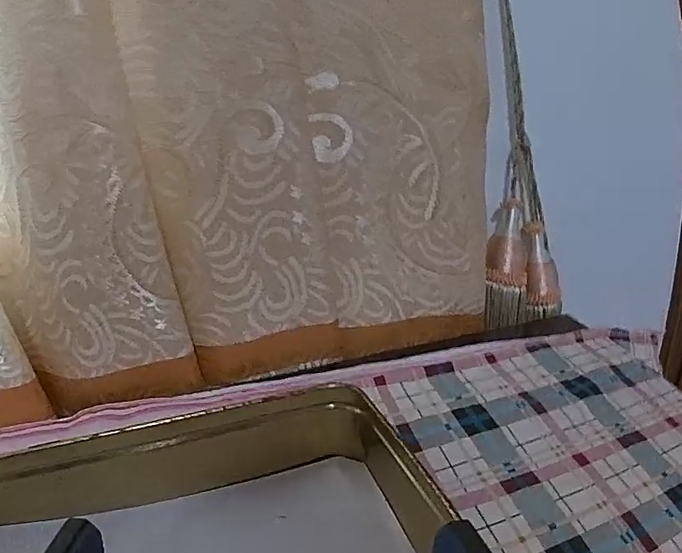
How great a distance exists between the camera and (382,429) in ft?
0.67

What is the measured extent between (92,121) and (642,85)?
47.9 cm

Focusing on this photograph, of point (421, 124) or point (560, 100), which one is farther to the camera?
point (560, 100)

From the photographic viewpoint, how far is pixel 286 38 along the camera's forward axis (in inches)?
10.00

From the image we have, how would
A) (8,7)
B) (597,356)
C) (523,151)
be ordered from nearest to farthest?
(8,7), (597,356), (523,151)

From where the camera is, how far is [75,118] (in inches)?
9.36

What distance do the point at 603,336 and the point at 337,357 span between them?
0.689 ft

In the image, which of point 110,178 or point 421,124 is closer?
point 110,178

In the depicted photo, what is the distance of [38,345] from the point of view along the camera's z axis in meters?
0.28

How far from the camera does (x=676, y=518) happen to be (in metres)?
0.19

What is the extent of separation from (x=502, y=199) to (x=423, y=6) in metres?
0.17

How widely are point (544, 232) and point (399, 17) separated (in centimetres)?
22.9

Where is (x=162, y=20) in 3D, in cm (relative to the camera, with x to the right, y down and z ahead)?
(-8.4, -13.7, 23.2)

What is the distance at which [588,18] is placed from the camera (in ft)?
1.26

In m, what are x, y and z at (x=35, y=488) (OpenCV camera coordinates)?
(-0.140, 0.093, 0.191)

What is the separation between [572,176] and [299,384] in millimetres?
302

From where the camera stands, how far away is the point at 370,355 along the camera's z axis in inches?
13.87

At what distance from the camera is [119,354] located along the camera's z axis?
29.4cm

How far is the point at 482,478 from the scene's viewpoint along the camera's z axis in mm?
233

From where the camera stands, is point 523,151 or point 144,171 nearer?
point 144,171

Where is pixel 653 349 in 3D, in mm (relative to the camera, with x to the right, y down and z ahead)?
(250, 43, 354)

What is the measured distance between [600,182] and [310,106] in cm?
30.7

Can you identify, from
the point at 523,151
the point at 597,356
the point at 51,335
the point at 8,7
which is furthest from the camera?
the point at 523,151
